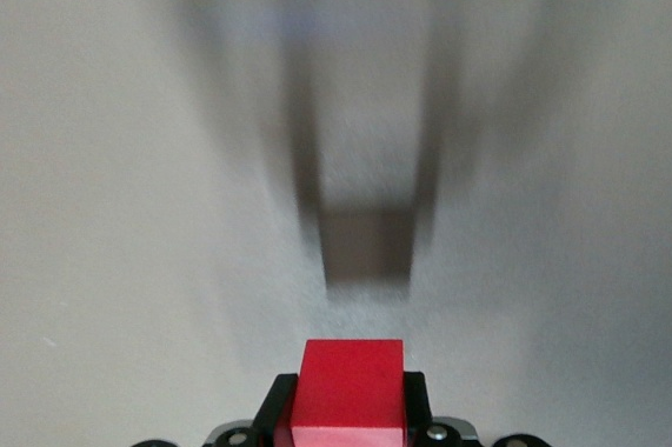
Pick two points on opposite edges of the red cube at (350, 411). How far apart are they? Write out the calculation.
Actual size ≈ 3.4 cm
Endpoints: (292, 411), (404, 411)
Size in pixels = 404 − 292 = 112 px
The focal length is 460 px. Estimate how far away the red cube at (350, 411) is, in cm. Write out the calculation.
Distance = focal length × actual size ÷ size in pixels = 460 × 3.4 ÷ 112 = 14.0 cm
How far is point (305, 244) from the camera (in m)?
0.188
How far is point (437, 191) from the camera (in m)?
0.174
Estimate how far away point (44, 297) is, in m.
0.205
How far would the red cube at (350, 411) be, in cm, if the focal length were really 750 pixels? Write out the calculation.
Distance = focal length × actual size ÷ size in pixels = 750 × 3.4 ÷ 112 = 22.8 cm
